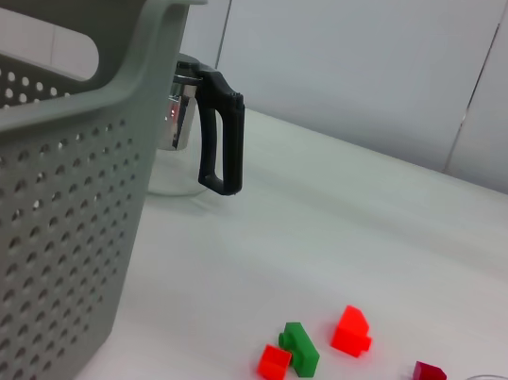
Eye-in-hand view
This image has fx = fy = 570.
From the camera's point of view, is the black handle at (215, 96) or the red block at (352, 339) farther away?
The black handle is more distant.
